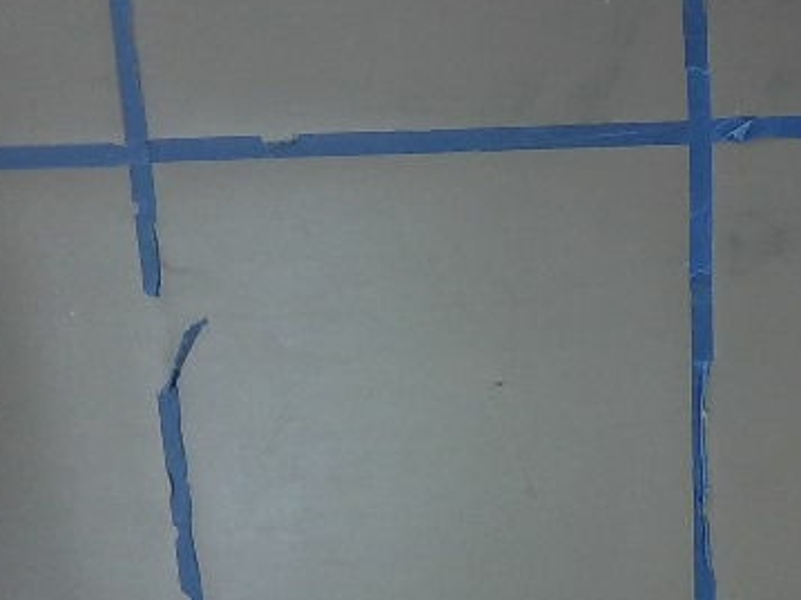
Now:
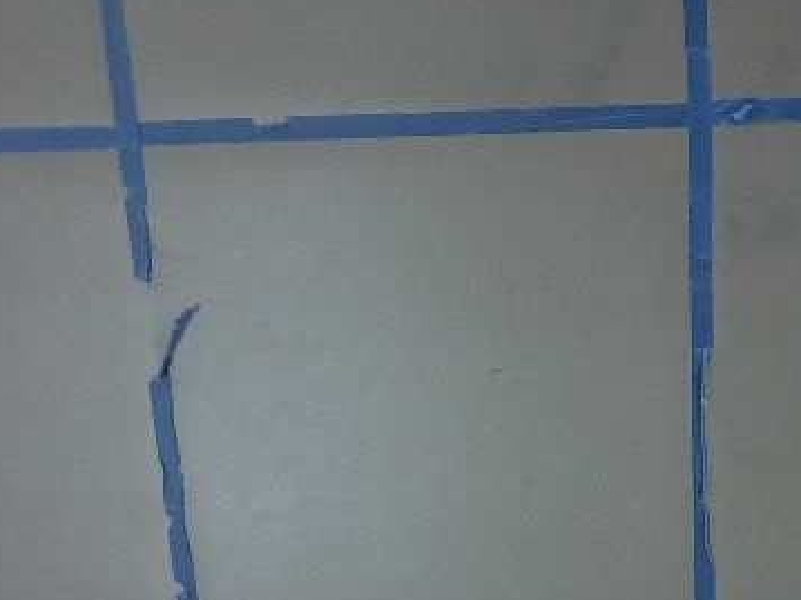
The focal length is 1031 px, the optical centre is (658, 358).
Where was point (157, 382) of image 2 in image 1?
[165, 395]
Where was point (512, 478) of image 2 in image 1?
[514, 490]
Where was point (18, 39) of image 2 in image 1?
[31, 58]
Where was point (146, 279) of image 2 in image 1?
[154, 294]
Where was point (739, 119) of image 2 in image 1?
[738, 136]
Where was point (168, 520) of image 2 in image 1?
[175, 531]
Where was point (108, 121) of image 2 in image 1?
[118, 138]
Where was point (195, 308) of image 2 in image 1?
[203, 323]
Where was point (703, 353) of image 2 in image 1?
[704, 366]
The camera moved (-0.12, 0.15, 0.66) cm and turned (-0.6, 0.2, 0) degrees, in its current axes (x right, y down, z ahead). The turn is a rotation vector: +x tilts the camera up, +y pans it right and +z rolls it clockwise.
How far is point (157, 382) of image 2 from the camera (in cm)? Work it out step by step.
In image 1: (165, 395)
Lens distortion: small
Without the rotation = (165, 395) rotated by (0.6, -0.2, 0) degrees = (161, 384)
Shift in x = 161 - 157 = 4 px, too small to triangulate
Depth by eye: about 47.1 cm
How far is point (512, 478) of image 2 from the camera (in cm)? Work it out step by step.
In image 1: (514, 490)
Lens distortion: small
Without the rotation = (514, 490) rotated by (0.6, -0.2, 0) degrees = (511, 479)
Shift in x = 511 - 512 = -1 px, too small to triangulate
Depth by eye: about 48.3 cm
